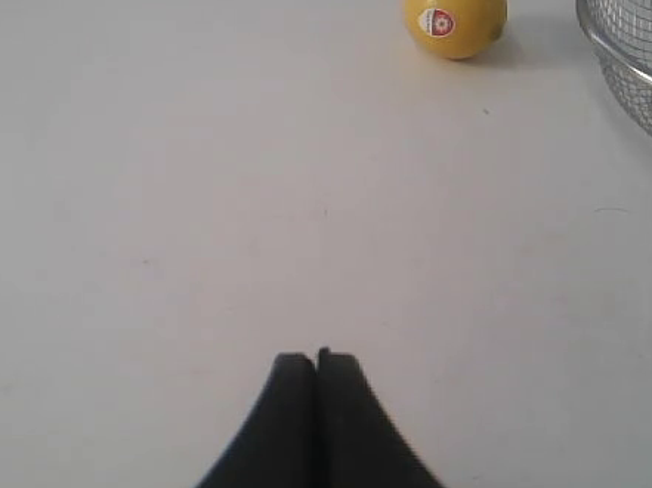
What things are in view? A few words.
Lemon with a sticker, wire mesh basket or strainer, black gripper, white surface
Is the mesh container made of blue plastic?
No, the mesh container is silver-colored and looks like metal wire.
For this image, determine the depth of the lemon at column 457, row 6.
Looks like 0.410 m.
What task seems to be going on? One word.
Unclear
